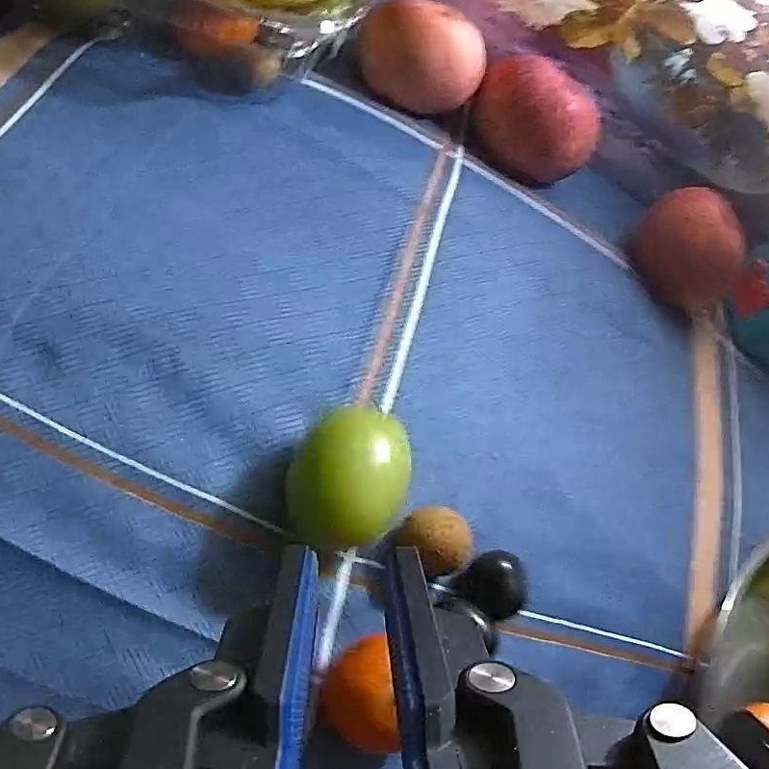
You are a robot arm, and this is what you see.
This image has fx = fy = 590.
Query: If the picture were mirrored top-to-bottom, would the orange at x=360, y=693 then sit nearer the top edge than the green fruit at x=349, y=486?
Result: Yes.
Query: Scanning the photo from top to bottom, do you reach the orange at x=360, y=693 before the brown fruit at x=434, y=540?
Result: No.
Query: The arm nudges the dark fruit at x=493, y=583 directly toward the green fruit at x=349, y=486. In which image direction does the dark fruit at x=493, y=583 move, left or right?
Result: Left.
